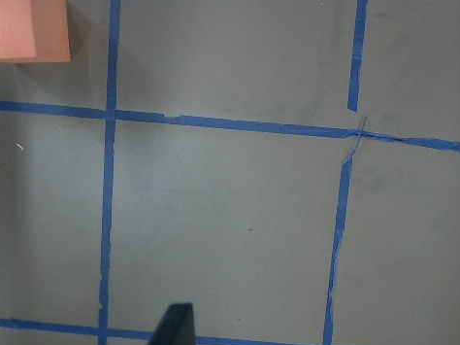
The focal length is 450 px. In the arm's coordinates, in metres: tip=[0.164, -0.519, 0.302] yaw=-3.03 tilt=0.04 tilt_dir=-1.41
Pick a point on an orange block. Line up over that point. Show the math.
Orange block: at (24, 17)
Spot straight below the gripper: (310, 187)
Offset right in the image: about -0.242 m
Offset up in the image: about 0.163 m
Image right, in the arm's axes = (cos(yaw), sin(yaw)) = (cos(-3.03), sin(-3.03)) = (-0.994, -0.111)
Image up, in the arm's axes = (-sin(yaw), cos(yaw)) = (0.111, -0.994)
Move = offset right * image right + offset up * image up = -0.242 * (-0.994, -0.111) + 0.163 * (0.111, -0.994) = (0.259, -0.135) m
New position = tip + move = (0.164, -0.519) + (0.259, -0.135) = (0.423, -0.654) m
Distance to move = sqrt(0.259^2 + (-0.135)^2) = 0.292 m
Lined up to begin with (within 0.02 m)? 0.292 >= 0.02, so no
